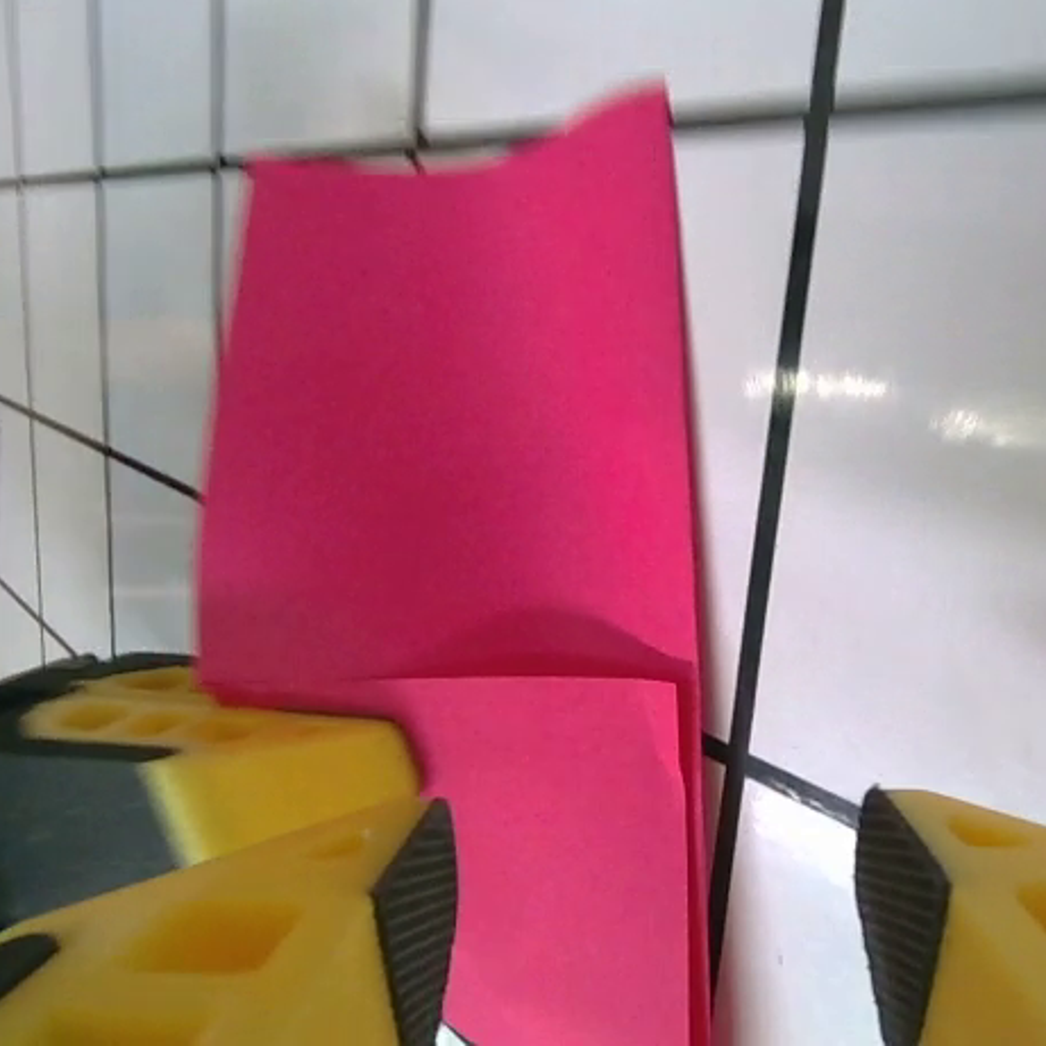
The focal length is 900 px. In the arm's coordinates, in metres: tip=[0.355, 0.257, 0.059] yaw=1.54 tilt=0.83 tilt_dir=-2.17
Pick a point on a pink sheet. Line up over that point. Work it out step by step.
Pink sheet: at (448, 547)
Spot straight below the gripper: (883, 732)
Gap right in the image: about -0.087 m
Gap up in the image: about 0.023 m
Image right, in the arm's axes = (cos(yaw), sin(yaw)) = (cos(1.54), sin(1.54)) = (0.031, 1.000)
Image up, in the arm's axes = (-sin(yaw), cos(yaw)) = (-1.000, 0.031)
Move = gap right * image right + gap up * image up = -0.087 * (0.031, 1.000) + 0.023 * (-1.000, 0.031) = (-0.026, -0.086) m
New position = tip + move = (0.355, 0.257) + (-0.026, -0.086) = (0.329, 0.171) m
Distance to move = sqrt((-0.026)^2 + (-0.086)^2) = 0.090 m
Lined up already (within 0.02 m)? 0.090 >= 0.02, so no
